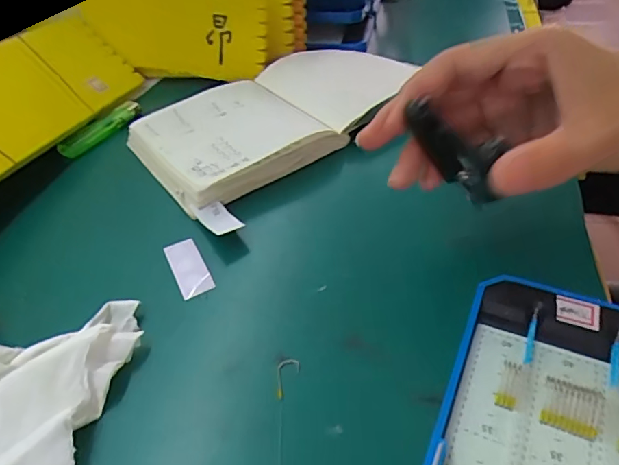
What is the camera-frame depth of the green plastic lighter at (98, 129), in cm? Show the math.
Edge pixels: (61, 154), (138, 104)
Actual size parallel to the image plane ~ 7.7 cm
Size in the image = sqrt((138 - 61)**2 + (154 - 104)**2) = 92 px
Focal length ~ 470 px
Depth = focal length * actual size / size in the image = 470 * 7.7 / 92 = 39.3 cm
